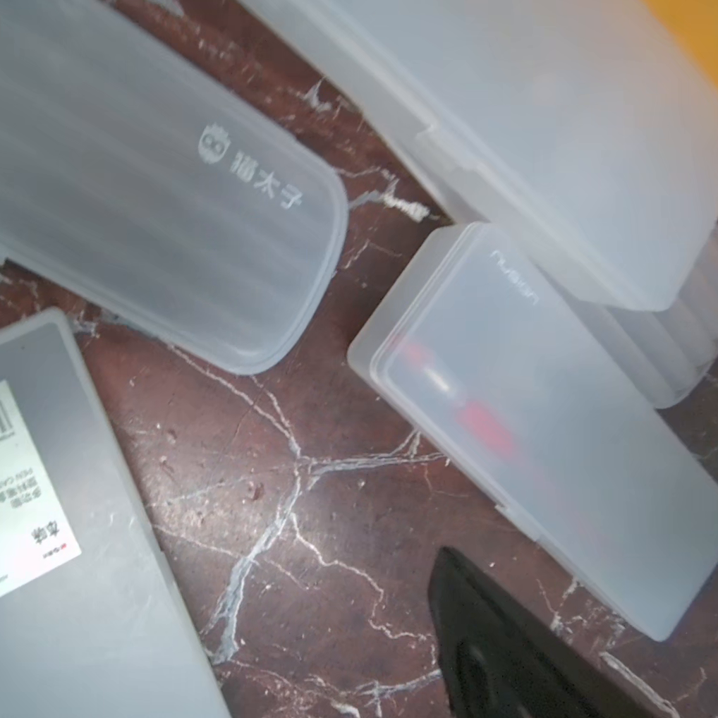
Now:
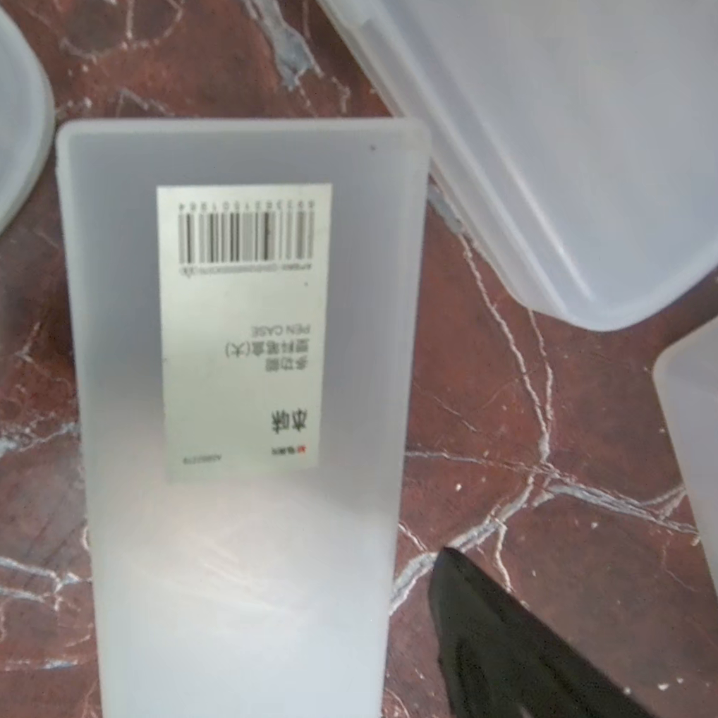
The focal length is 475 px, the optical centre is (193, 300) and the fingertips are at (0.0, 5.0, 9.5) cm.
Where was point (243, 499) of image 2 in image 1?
[39, 595]
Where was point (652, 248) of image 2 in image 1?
[267, 308]
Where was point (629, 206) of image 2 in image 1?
[241, 289]
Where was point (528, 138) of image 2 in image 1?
[147, 281]
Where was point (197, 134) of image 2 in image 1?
out of view
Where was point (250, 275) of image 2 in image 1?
out of view
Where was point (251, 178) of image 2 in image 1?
out of view
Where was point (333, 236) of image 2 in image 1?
[22, 408]
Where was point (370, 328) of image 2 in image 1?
[77, 449]
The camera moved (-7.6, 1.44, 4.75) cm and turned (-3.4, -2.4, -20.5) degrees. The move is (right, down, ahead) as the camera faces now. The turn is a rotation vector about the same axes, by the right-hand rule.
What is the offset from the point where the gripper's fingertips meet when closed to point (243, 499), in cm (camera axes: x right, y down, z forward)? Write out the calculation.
Same point in image 1: (39, 595)
Lens distortion: small
With the camera's turn undone = (39, 595) rotated by (3.4, 2.4, 20.5) degrees = (-19, 489)
Disparity in x = -19 − 243 = -262 px
Pixels from centre = -19 − 193 = -212 px
Depth = (focal length × move right − pixels from centre × move ahead) ÷ disparity = (475 × (-7.6) − (-212) × 4.75) ÷ (-262) = (-3610 − (-1007)) ÷ (-262) = -2603 ÷ (-262) = 9.9 cm
Right of the camera ≈ 1.0 cm
Down from the camera ≈ 3.9 cm
From the fingertips = (right, down, depth) − fingertips = (1.0, 3.9, 9.9) − (0.0, 5.0, 9.5) = (1.0, -1.1, 0.4) cm
Between the fingers? maybe
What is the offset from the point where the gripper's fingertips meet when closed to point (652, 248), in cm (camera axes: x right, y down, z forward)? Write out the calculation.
Same point in image 1: (267, 308)
Lens distortion: small
With the camera's turn undone = (267, 308) rotated by (3.4, 2.4, 20.5) degrees = (284, 309)
Disparity in x = 284 − 652 = -368 px
Pixels from centre = 284 − 193 = 91 px
Depth = (focal length × move right − pixels from centre × move ahead) ÷ disparity = (475 × (-7.6) − 91 × 4.75) ÷ (-368) = (-3610 − 432.25) ÷ (-368) = -4042.25 ÷ (-368) = 11.0 cm
Right of the camera = (x − centre x) × depth ÷ focal length = (652 − 193) × 11.0 ÷ 475 = 10.6 cm
Down from the camera = (y − centre y) × depth ÷ focal length = (248 − 300) × 11.0 ÷ 475 = -1.2 cm
From the fingertips = (right, down, depth) − fingertips = (10.6, -1.2, 11.0) − (0.0, 5.0, 9.5) = (10.6, -6.2, 1.5) cm
Between the fingers? no
